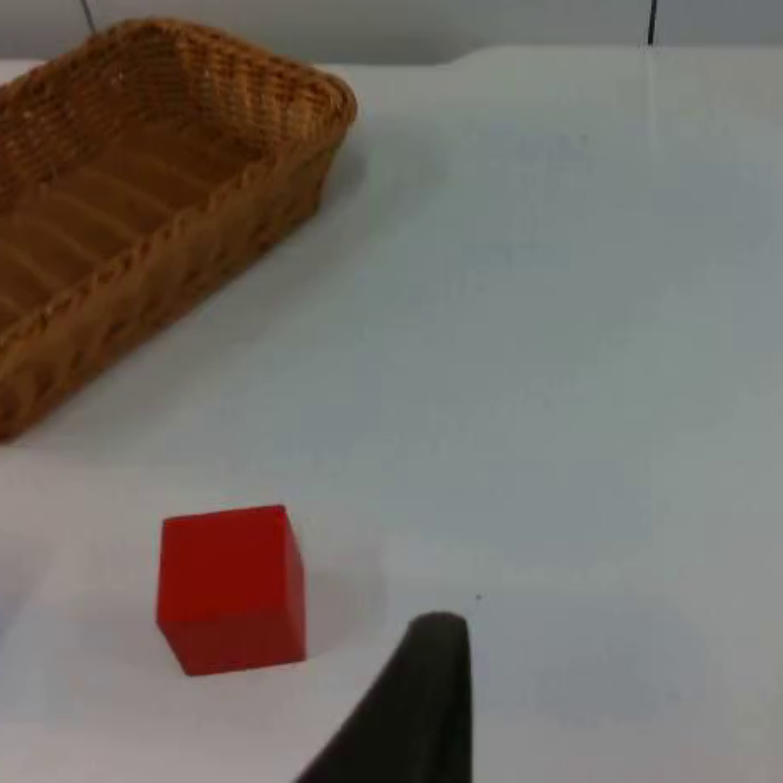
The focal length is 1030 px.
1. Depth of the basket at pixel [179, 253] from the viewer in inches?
~20.2 inches
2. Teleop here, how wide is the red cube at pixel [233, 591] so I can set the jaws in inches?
~2.4 inches
